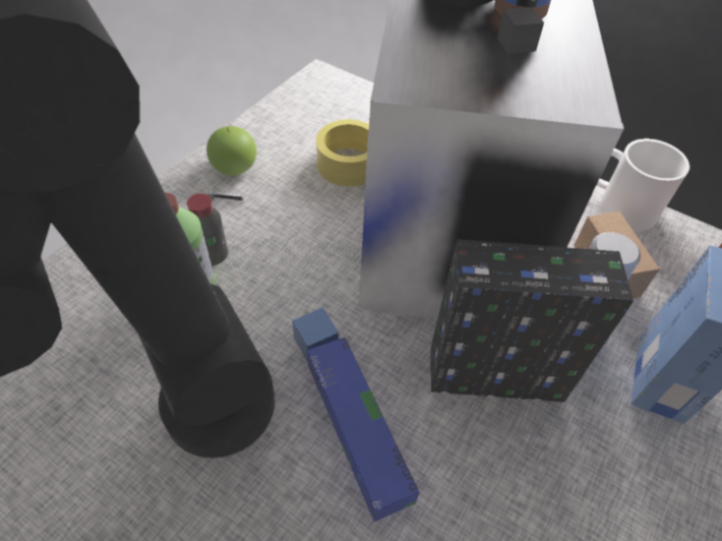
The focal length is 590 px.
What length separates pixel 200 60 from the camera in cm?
249.0

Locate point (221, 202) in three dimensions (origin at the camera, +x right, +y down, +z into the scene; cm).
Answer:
(-20.3, -10.0, 85.7)

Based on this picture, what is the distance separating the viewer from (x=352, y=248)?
2.660 ft

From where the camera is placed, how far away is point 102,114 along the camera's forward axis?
0.290 meters

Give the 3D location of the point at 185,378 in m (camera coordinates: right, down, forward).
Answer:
(-0.152, 0.093, 0.508)

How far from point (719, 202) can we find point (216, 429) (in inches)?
43.45

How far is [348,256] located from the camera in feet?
2.630

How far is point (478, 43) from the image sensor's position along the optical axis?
56.7cm

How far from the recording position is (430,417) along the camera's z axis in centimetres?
66.0

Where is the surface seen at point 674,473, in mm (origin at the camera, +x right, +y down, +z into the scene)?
(334, 217, 631)

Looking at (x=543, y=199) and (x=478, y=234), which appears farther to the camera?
(x=478, y=234)

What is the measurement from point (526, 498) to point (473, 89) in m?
0.412

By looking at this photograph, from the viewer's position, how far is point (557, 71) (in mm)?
543

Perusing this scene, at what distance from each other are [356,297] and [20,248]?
451 millimetres

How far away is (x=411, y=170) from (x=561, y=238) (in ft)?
0.573

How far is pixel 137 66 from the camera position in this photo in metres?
2.447

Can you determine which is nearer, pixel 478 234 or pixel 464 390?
pixel 478 234

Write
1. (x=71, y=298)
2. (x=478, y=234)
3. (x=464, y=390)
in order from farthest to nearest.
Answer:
(x=71, y=298) > (x=464, y=390) > (x=478, y=234)

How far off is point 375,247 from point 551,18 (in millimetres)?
299

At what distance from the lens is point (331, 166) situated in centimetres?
86.4

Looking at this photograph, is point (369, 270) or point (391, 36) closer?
point (391, 36)

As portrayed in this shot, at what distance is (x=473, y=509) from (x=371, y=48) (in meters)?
2.339

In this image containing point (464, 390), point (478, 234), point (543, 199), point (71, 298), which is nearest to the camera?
point (543, 199)
